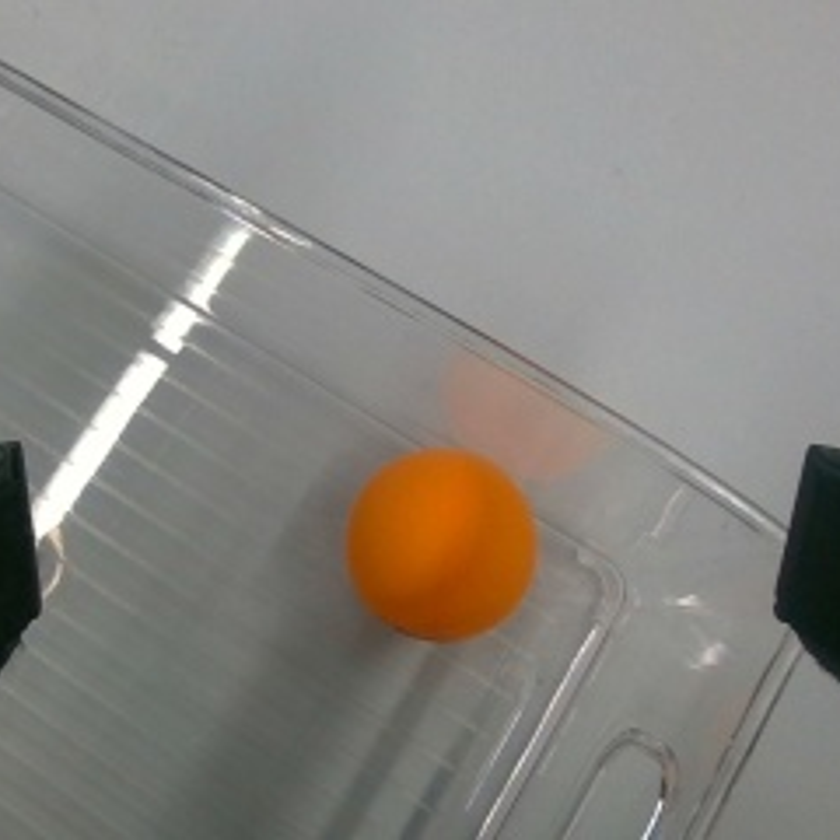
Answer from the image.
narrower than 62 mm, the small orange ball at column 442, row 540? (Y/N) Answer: Y
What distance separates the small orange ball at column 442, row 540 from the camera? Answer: 5.9 in
